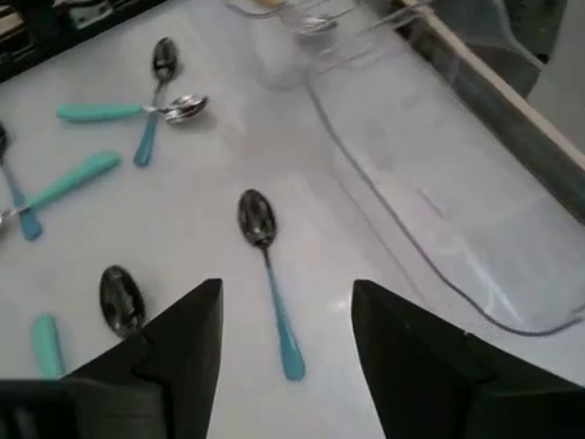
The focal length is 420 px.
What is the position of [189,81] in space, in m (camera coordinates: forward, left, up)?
(0.495, 0.123, 0.164)

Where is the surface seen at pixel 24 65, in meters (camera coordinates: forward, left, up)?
(0.531, 0.360, 0.206)

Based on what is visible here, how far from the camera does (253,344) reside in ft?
1.170

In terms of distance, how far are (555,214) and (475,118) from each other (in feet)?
0.385

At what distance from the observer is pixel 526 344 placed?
341mm

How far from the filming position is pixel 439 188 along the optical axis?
404 millimetres

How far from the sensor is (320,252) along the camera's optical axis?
0.388m

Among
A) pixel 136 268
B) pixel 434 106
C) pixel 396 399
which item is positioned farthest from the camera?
pixel 434 106

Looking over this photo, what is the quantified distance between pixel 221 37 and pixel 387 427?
1.712 feet

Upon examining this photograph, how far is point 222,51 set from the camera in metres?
0.510

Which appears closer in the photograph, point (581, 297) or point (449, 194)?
point (581, 297)

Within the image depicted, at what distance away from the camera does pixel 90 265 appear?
1.318 feet

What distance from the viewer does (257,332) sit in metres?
0.361

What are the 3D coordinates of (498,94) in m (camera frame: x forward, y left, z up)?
(0.430, -0.197, 0.120)

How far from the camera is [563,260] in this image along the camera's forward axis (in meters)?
0.366

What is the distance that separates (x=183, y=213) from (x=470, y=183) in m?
0.273

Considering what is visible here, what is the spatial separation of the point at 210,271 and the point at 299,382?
126 millimetres

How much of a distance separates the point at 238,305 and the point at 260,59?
293 millimetres

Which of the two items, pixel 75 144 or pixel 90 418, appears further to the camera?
pixel 75 144

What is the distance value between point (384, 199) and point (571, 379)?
19.7 cm

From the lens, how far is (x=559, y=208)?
1.263 ft

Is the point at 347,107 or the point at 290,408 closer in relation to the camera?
the point at 290,408

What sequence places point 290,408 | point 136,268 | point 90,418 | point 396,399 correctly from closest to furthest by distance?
point 90,418, point 396,399, point 290,408, point 136,268
